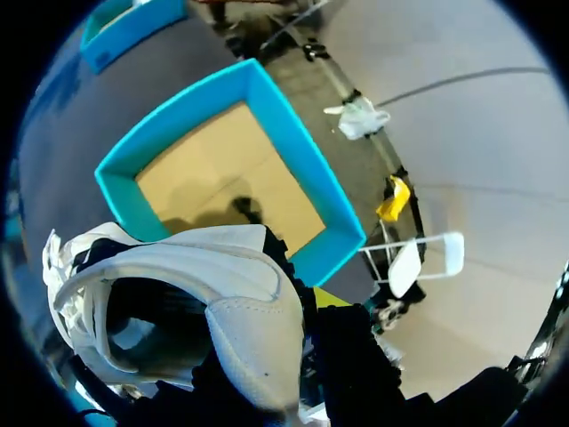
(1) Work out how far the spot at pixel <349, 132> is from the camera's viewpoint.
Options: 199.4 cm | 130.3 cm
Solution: 130.3 cm
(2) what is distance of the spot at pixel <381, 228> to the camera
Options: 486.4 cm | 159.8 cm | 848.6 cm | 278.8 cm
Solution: 159.8 cm
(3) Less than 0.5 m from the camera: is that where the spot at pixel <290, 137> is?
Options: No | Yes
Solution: Yes
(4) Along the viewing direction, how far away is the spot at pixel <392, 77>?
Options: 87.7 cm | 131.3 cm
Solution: 87.7 cm
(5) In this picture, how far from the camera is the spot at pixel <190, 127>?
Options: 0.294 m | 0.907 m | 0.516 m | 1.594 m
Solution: 0.294 m
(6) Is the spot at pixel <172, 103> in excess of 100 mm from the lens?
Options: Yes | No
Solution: Yes
